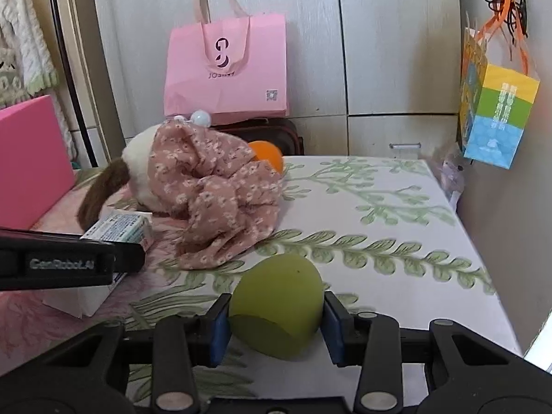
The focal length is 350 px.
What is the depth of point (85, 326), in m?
0.17
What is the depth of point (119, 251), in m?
0.18
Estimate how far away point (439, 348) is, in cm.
7.4
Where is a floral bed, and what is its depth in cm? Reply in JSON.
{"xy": [386, 220], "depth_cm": 23.9}
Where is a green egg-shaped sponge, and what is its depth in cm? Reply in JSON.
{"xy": [277, 303], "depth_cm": 12.1}
